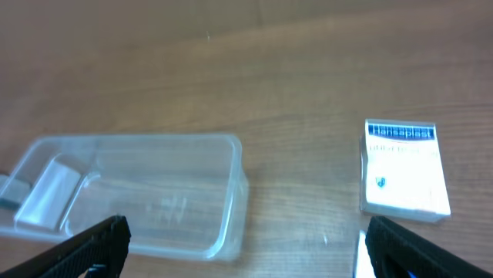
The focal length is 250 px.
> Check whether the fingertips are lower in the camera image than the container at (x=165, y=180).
Yes.
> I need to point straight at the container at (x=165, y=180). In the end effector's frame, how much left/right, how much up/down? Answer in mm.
Left: 126 mm, then down: 152 mm.
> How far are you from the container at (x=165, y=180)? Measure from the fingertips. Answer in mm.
About 324 mm.
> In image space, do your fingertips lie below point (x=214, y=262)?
No.
